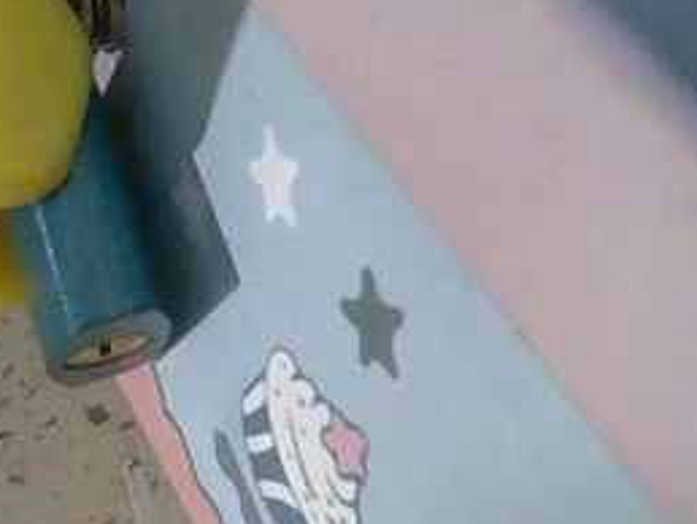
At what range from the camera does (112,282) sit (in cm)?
8.4

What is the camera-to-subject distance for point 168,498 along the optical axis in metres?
0.156

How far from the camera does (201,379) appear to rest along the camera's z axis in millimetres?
95

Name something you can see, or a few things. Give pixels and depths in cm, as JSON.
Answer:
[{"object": "padlock", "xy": [93, 266], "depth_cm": 8.4}]

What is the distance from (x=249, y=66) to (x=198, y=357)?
0.030 m

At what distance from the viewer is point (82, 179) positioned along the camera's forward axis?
3.35 inches

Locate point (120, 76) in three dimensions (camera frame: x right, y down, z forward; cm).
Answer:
(-2.0, -1.6, 9.1)

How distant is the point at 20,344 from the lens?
172 mm

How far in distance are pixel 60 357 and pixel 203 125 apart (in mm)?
23

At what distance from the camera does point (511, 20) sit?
1.92 inches

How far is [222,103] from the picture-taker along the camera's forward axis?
0.079m

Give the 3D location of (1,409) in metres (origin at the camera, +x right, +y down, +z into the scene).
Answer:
(-0.056, 0.024, 0.166)

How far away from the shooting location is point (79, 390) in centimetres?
16.7
